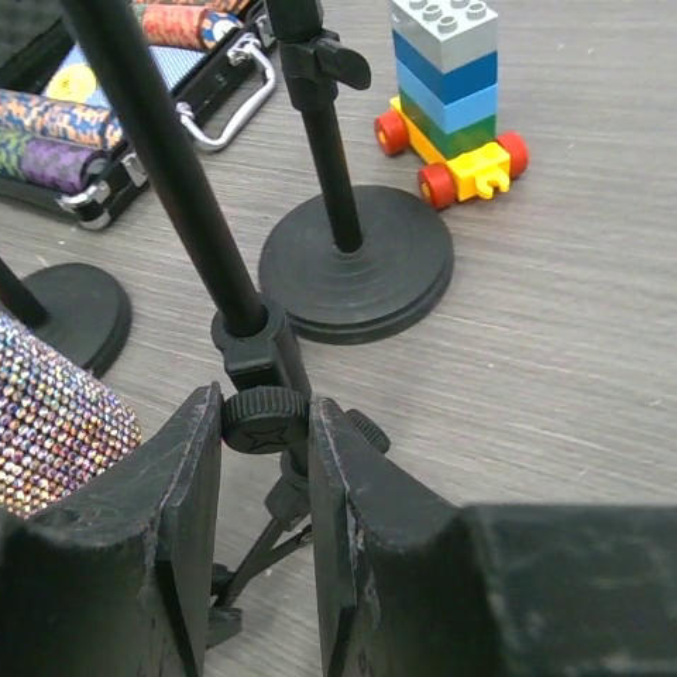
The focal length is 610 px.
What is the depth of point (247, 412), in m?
0.143
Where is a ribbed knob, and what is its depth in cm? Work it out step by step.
Position in the image: (261, 419)
Edge pixels: (265, 385), (265, 453)
Size in pixels = 453 - 385 = 68 px
Actual size ≈ 1.7 cm
Depth = focal length × actual size / size in pixels = 610 × 1.7 / 68 = 15.2 cm
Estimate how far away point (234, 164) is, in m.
0.452
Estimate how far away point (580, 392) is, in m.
0.283
